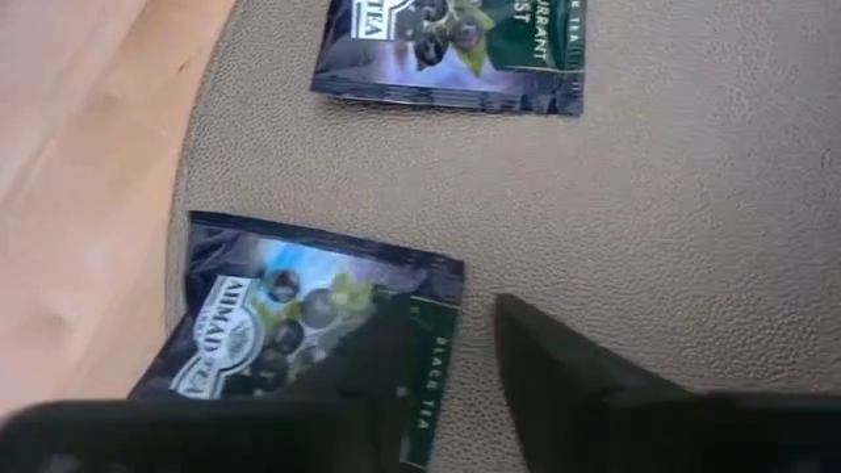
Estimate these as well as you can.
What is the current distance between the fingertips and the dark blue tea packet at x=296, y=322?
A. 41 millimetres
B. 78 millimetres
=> A
